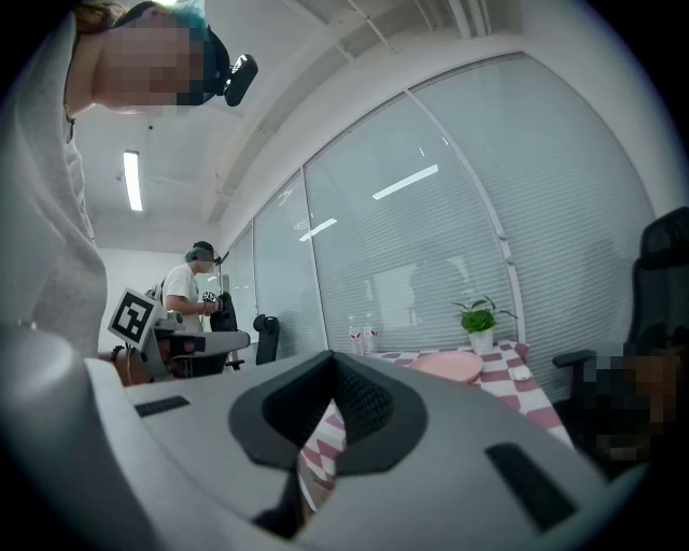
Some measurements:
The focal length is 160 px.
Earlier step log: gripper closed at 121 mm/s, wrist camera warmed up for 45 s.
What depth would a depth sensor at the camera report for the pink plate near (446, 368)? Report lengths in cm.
About 46.0 centimetres
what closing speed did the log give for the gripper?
The gripper closed at 121 mm/s.
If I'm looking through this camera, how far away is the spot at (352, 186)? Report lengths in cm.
About 100.7 centimetres
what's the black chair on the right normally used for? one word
Sitting
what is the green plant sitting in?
The green plant is in a white pot.
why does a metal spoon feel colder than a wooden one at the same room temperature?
Metal conducts heat away from your hand faster than wood does.
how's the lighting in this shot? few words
Bright, even indoor lighting
